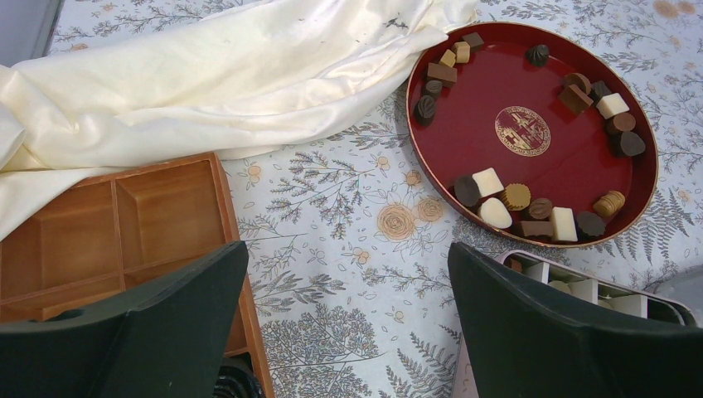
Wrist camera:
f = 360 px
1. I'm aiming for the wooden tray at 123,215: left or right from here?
left
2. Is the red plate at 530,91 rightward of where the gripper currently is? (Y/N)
Y
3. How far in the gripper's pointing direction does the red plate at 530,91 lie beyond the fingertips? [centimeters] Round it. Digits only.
32
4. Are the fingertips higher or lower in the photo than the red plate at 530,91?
lower
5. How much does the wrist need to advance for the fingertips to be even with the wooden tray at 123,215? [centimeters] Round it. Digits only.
11
